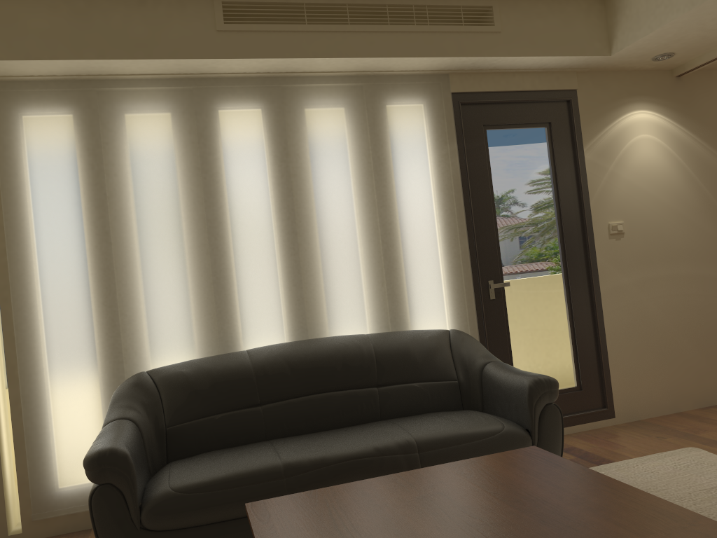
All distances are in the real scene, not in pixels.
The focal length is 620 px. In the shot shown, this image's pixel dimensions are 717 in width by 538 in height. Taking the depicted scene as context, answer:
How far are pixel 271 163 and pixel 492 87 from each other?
1673mm

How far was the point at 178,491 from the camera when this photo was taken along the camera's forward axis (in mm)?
2706

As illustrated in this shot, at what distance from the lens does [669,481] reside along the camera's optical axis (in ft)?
10.8

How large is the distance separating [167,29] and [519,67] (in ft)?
7.73

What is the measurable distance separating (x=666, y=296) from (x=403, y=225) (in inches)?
84.9

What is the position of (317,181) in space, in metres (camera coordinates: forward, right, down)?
(3.99, -0.26, -0.56)

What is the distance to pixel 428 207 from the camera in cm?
418

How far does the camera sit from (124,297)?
3643mm

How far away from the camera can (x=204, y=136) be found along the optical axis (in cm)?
381

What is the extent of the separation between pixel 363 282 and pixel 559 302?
1507mm

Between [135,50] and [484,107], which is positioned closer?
[135,50]

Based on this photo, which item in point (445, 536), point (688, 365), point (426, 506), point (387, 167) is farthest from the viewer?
point (688, 365)

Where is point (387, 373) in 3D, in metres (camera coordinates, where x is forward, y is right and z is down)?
(3.60, 0.17, 0.61)

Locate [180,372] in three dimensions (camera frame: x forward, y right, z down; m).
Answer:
(3.41, -0.98, 0.57)

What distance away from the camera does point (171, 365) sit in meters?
3.49

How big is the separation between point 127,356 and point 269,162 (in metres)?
1.45

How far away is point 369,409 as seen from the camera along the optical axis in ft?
11.6

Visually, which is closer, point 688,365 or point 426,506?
point 426,506

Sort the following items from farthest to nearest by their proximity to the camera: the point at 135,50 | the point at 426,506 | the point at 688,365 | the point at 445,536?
the point at 688,365 > the point at 135,50 > the point at 426,506 > the point at 445,536

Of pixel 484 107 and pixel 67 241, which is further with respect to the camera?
pixel 484 107

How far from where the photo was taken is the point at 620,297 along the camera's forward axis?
4575mm

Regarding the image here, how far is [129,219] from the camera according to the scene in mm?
3673

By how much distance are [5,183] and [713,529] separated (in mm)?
3667
